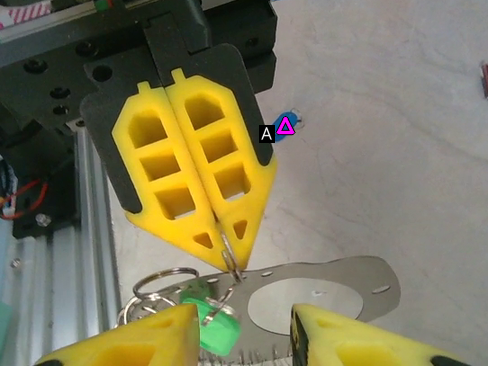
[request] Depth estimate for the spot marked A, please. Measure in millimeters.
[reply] 418 millimeters
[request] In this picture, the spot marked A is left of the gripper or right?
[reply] right
